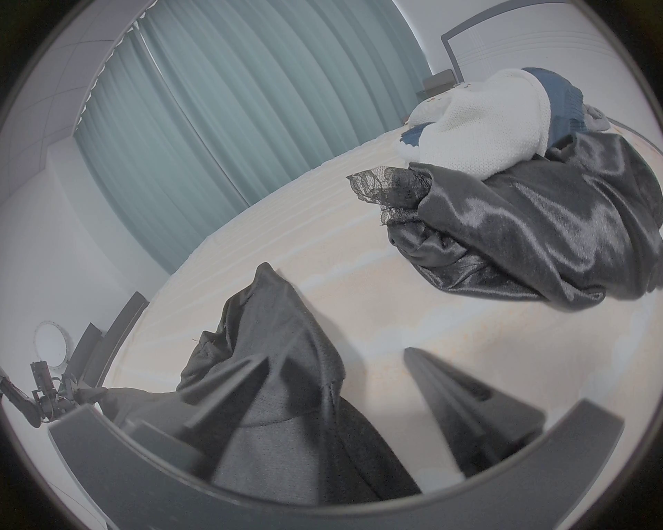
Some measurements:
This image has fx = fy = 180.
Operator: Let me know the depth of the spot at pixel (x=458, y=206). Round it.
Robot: 3 inches
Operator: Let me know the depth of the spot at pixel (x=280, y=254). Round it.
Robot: 10 inches
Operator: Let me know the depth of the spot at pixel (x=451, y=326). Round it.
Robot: 3 inches
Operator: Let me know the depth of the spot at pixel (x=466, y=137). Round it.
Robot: 4 inches
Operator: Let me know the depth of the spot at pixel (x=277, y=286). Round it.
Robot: 7 inches
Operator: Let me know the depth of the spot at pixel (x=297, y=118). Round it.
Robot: 40 inches
